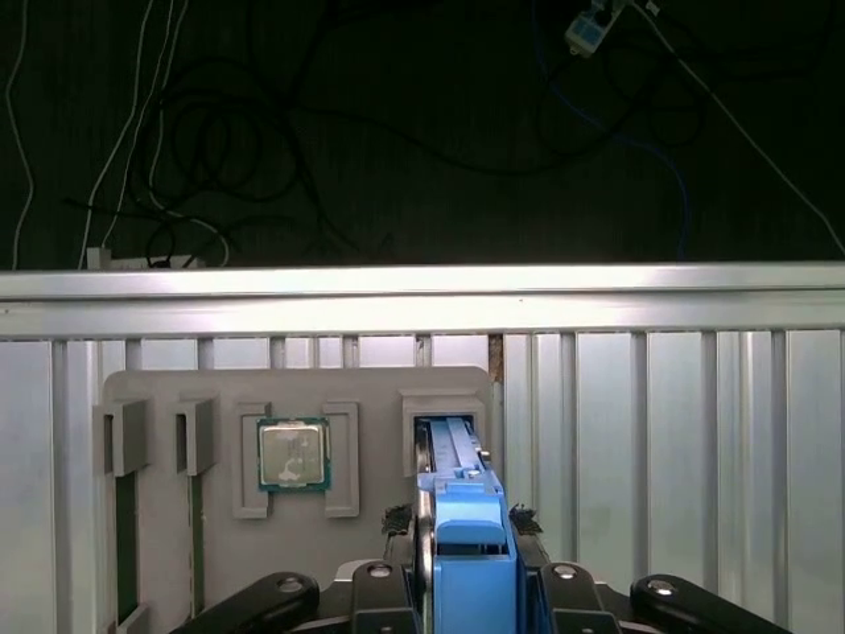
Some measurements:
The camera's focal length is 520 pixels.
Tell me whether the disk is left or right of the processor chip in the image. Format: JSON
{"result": "right"}
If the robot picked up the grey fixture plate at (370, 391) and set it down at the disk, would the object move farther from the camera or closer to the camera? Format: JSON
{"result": "closer"}
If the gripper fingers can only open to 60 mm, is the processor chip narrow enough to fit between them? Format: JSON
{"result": true}
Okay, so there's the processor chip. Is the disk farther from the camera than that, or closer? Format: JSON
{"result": "closer"}
